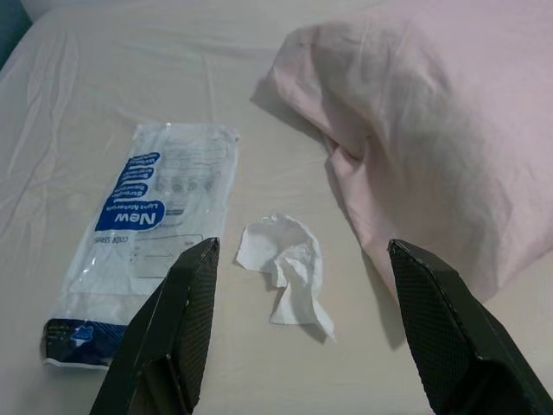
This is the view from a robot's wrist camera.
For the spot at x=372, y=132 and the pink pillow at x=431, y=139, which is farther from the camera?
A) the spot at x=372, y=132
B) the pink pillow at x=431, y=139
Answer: A
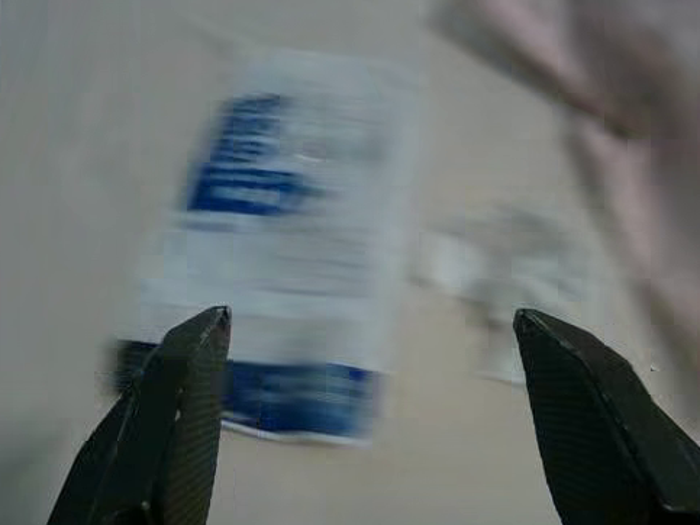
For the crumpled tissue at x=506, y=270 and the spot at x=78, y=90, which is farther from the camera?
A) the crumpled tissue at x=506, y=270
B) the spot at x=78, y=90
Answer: B
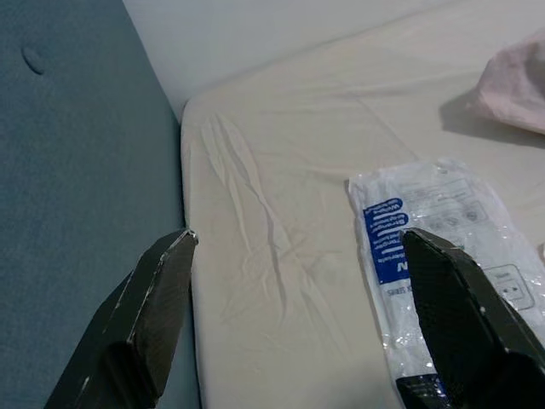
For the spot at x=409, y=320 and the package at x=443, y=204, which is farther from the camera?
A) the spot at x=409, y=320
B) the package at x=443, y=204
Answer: B
